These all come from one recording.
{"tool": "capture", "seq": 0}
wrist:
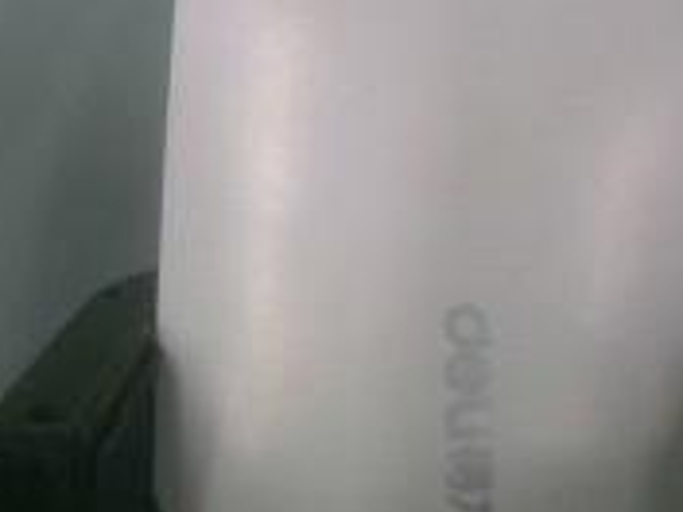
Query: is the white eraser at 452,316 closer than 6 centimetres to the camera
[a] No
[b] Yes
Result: a
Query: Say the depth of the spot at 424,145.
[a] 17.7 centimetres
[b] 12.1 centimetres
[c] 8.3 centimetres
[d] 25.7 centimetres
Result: c
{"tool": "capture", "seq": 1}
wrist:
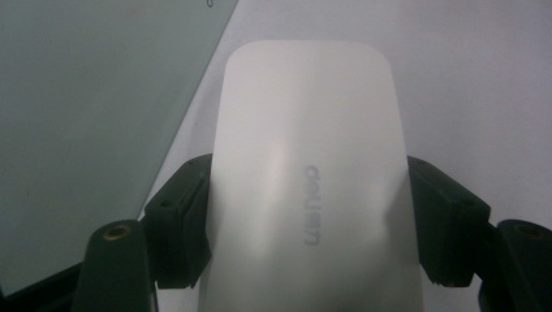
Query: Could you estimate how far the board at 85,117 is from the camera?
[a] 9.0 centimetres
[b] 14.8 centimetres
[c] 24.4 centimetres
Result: a
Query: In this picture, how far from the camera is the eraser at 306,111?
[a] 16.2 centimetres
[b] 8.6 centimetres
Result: b
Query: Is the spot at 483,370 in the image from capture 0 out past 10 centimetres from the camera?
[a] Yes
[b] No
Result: b
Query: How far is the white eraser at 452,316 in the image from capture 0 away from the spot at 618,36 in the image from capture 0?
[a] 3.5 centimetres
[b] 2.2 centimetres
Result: a
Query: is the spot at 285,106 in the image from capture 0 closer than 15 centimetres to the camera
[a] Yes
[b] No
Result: a
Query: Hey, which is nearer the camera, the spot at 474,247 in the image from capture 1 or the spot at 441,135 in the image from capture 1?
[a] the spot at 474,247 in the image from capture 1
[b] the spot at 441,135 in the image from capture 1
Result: a
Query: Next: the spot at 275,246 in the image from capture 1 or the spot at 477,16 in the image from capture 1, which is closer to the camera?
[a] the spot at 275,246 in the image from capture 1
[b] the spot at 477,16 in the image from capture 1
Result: a
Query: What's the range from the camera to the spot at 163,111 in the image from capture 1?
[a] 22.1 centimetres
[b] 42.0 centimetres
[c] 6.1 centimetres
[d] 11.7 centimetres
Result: d
